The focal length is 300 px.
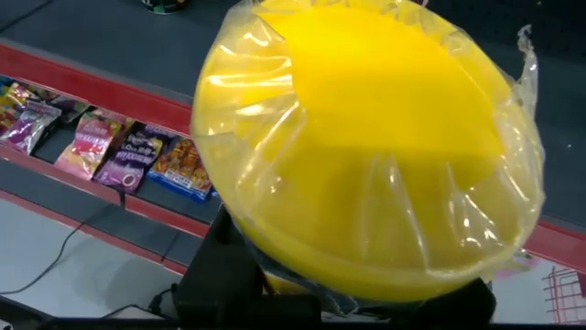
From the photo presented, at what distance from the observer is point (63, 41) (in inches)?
15.01

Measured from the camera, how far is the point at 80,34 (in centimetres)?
39.2

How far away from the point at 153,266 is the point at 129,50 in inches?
36.29

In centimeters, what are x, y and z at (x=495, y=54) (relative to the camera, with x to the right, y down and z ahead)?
(29.6, -16.2, 43.5)

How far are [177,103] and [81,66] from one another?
13.4cm

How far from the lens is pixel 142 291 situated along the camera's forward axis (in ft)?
3.449

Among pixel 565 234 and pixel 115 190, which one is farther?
pixel 115 190

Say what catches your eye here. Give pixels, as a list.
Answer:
- yellow lid [367, 137]

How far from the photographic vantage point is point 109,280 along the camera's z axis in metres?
1.062

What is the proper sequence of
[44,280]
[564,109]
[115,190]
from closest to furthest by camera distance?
1. [564,109]
2. [115,190]
3. [44,280]

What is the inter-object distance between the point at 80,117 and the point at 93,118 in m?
0.077

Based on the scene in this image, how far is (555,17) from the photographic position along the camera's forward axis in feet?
1.438

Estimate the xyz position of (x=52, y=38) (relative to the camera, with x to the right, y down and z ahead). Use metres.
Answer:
(-0.307, -0.163, 0.384)

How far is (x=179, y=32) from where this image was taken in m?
0.405

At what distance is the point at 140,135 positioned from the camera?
2.629ft

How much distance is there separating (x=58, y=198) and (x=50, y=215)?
0.071 m

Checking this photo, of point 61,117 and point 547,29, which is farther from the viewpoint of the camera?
point 61,117

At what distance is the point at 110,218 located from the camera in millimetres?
1086
